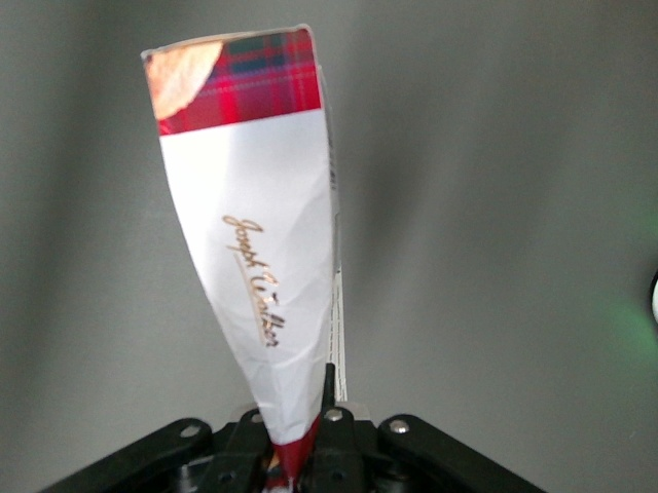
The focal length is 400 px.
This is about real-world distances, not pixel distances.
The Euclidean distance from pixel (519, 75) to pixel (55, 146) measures 565 mm.
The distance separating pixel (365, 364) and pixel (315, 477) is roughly 494 mm.
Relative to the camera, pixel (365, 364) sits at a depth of 563 mm.
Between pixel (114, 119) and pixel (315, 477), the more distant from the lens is pixel (114, 119).
